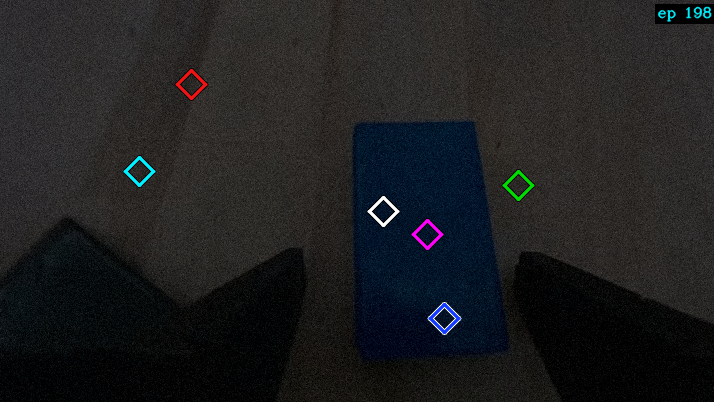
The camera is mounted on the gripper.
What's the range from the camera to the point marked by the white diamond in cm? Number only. 9.9
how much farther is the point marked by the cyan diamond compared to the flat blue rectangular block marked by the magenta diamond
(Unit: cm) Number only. 2.7
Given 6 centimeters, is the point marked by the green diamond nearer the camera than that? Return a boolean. False
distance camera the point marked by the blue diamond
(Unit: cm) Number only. 9.0
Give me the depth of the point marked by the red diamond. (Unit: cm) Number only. 13.5
